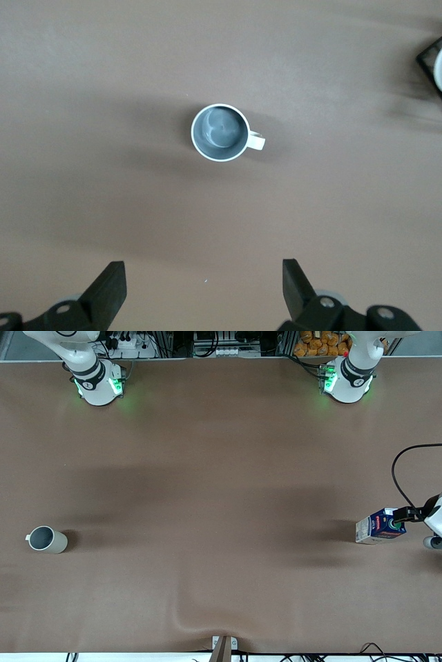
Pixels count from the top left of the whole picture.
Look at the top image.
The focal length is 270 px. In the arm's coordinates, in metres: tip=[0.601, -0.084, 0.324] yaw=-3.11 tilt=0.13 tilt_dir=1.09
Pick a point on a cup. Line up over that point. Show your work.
Cup: pixel (221, 131)
Going straight down, the gripper lands at: (225, 159)
Offset right in the picture ≈ -0.006 m
Offset up in the picture ≈ 0.050 m
Picture right, in the arm's axes = (cos(yaw), sin(yaw)) = (cos(-3.11), sin(-3.11)) = (-1.000, -0.032)
Picture up, in the arm's axes = (-sin(yaw), cos(yaw)) = (0.032, -1.000)
Move = offset right × picture right + offset up × picture up = -0.006 × (-1.000, -0.032) + 0.050 × (0.032, -1.000) = (0.008, -0.050) m
New position = tip + move = (0.601, -0.084) + (0.008, -0.050) = (0.609, -0.134) m
Distance to move = √(0.008² + (-0.050)²) = 0.051 m
Already lined up (within 0.02 m)? 0.051 ≥ 0.02, so no
